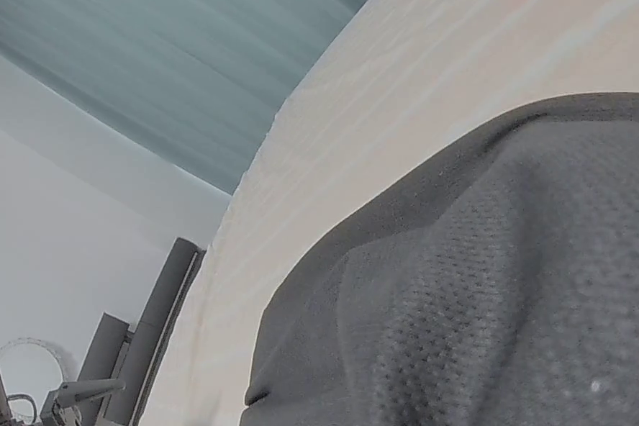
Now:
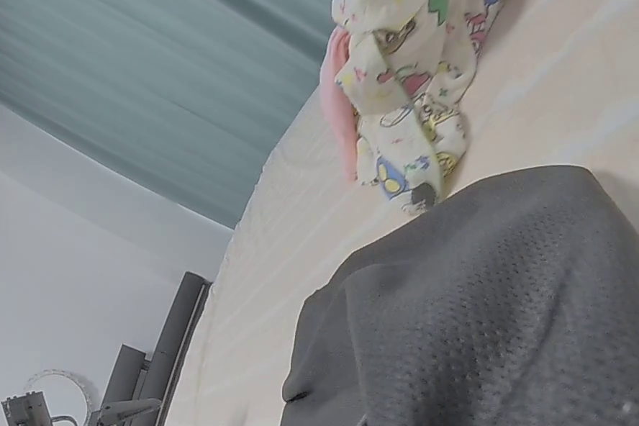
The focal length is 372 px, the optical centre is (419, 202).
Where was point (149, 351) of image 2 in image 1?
[133, 322]
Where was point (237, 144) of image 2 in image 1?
[245, 97]
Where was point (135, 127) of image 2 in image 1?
[134, 75]
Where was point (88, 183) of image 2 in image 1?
[79, 136]
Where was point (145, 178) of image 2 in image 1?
[140, 134]
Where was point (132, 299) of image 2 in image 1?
[117, 264]
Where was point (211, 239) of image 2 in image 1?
[207, 204]
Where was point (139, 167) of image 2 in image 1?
[135, 121]
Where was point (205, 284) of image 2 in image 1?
[198, 251]
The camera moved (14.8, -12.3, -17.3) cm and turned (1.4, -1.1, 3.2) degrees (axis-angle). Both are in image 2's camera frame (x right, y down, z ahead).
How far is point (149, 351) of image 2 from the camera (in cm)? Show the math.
Match in image 1: (133, 322)
Lens distortion: too large to triangulate
Depth by eye: about 203.1 cm
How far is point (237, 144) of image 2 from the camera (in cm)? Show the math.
Match in image 1: (245, 97)
Lens distortion: too large to triangulate
Depth by eye: about 208.8 cm
